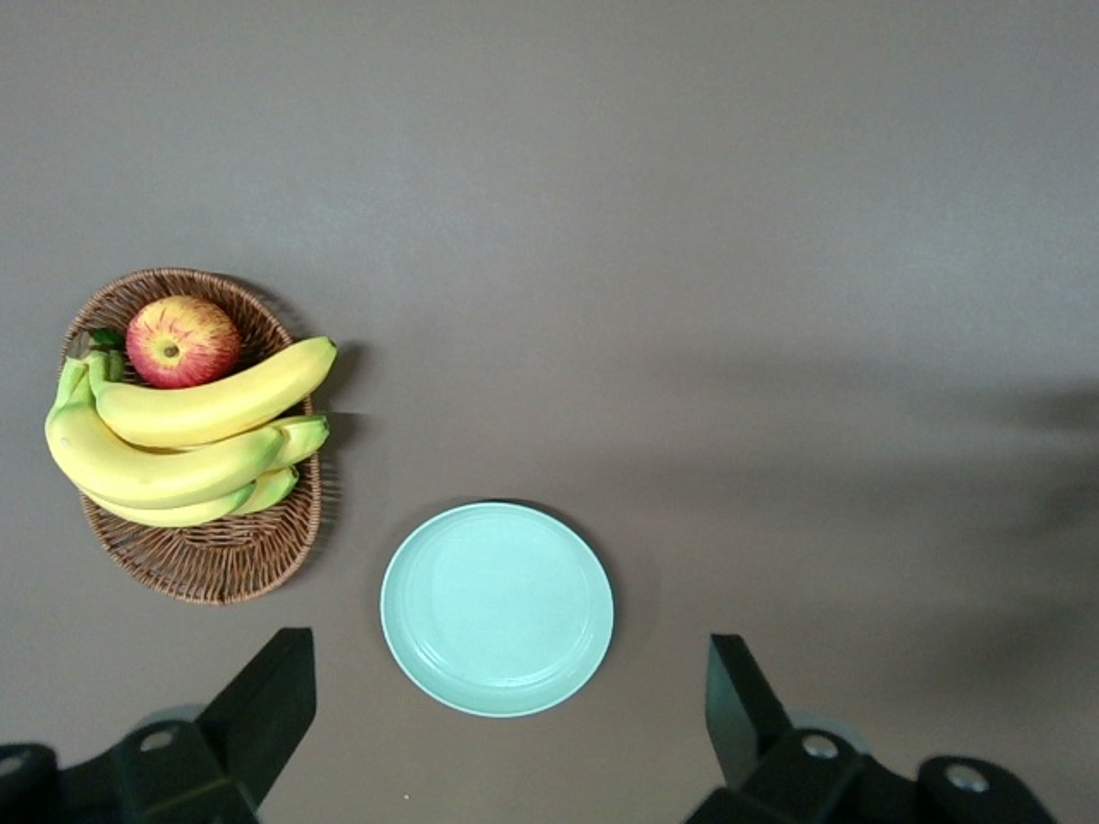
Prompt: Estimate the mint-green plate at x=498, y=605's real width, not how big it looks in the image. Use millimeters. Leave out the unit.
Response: 199

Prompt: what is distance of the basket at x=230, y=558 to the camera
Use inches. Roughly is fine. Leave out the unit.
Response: 23

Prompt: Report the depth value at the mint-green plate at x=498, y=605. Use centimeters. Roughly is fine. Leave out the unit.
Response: 58

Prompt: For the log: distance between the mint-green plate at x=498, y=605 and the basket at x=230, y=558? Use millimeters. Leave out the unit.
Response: 236

